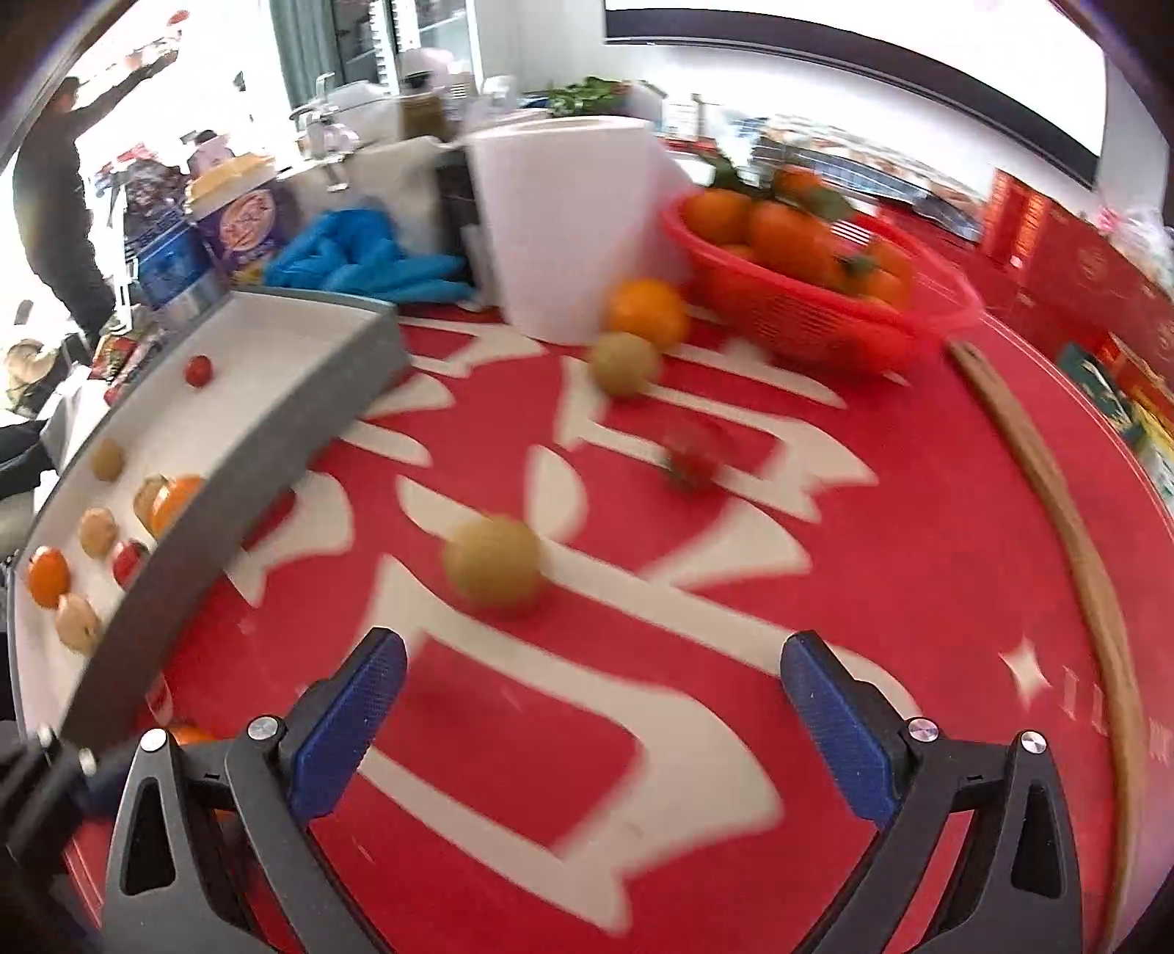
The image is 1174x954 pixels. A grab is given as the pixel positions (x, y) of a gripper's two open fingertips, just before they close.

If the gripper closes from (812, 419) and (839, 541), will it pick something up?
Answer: No

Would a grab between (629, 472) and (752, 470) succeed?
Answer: Yes

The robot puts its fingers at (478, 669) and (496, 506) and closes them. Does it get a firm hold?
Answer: Yes

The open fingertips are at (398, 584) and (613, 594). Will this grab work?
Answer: Yes

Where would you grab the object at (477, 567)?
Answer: [[397, 561], [622, 573]]

